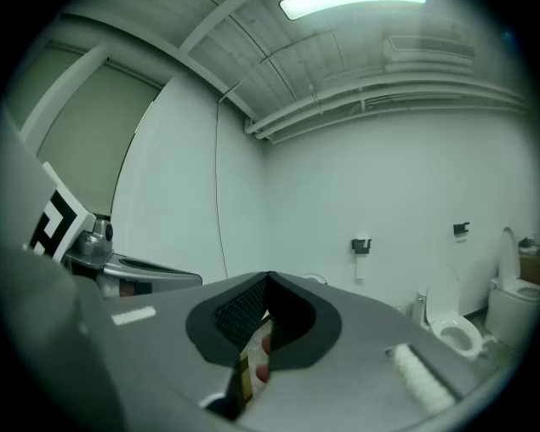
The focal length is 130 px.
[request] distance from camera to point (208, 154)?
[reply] 105.6cm
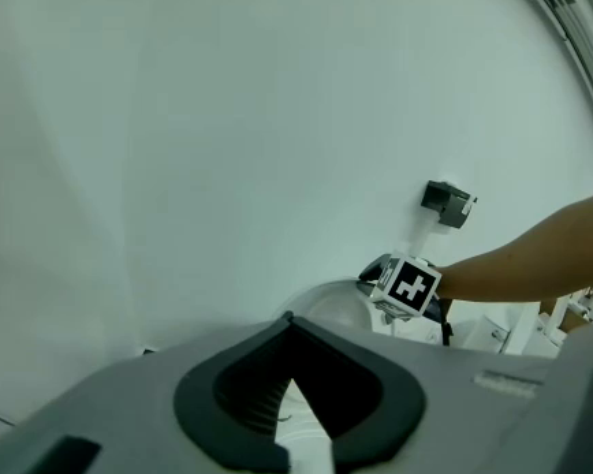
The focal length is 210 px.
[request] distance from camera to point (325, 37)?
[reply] 43.5cm
